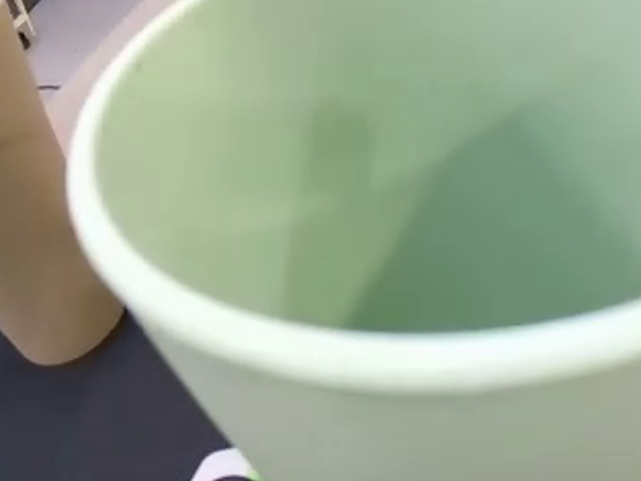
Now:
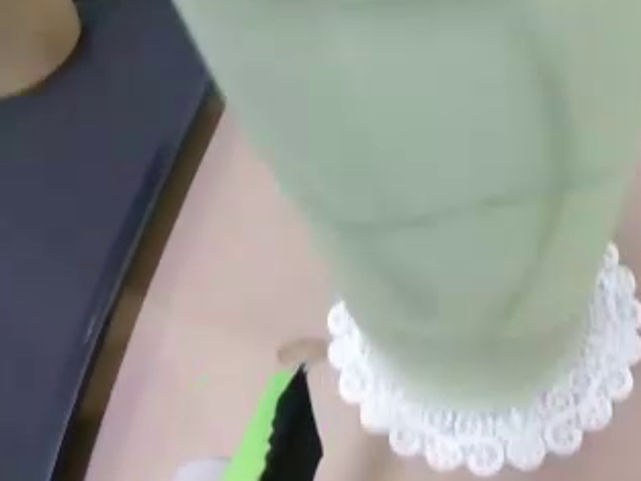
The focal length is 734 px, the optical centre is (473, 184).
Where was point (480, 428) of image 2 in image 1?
out of view
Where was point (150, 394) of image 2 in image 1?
out of view
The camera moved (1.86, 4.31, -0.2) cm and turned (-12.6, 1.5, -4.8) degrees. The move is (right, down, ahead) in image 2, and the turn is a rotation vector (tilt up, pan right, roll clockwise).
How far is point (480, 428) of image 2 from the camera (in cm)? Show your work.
In image 1: out of view, so can't triangulate
Depth ≈ 20.3 cm
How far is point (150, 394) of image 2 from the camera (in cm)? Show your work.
In image 1: out of view, so can't triangulate
Depth ≈ 21.2 cm
